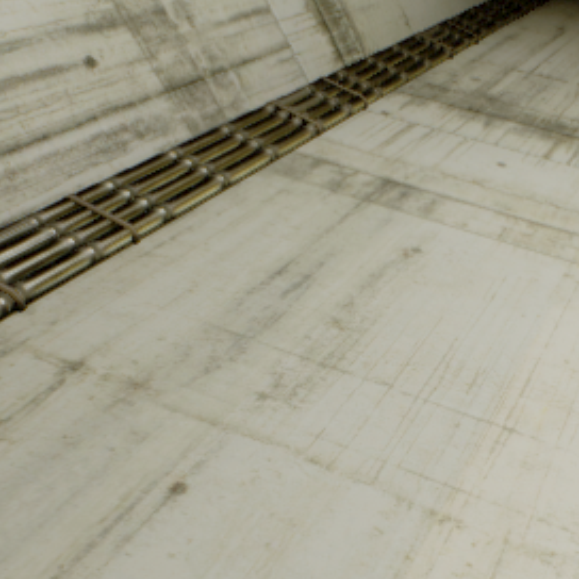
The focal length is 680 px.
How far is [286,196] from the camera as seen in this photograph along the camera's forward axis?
336 centimetres

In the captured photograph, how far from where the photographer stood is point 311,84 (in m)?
4.40

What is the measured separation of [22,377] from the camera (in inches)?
88.8

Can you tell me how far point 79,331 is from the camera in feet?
8.08

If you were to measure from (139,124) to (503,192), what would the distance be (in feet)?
5.64

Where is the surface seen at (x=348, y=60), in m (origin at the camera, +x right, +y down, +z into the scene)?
(0.44, -1.44, 4.92)

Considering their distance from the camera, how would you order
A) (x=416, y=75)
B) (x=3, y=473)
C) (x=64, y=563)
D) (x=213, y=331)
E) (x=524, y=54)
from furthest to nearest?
(x=524, y=54)
(x=416, y=75)
(x=213, y=331)
(x=3, y=473)
(x=64, y=563)

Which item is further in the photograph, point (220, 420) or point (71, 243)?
point (71, 243)

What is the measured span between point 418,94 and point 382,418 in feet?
10.4

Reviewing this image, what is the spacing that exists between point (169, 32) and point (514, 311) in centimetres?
225

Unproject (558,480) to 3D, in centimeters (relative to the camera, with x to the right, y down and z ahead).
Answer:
(77, 54, 180)

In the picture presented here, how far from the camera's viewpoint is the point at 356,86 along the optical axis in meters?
4.51

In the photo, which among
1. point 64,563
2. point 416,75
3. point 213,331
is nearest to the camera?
point 64,563

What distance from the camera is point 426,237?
10.0ft

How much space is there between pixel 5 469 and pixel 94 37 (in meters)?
2.18

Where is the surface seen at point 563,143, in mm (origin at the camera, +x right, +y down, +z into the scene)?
(1637, -866, 4099)

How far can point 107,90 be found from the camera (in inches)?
136

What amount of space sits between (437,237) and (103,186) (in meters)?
1.38

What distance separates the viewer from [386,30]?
539cm

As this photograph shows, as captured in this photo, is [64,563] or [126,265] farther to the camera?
[126,265]

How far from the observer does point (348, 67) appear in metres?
4.73

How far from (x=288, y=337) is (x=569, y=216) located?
169 centimetres

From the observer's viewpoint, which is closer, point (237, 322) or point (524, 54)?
point (237, 322)
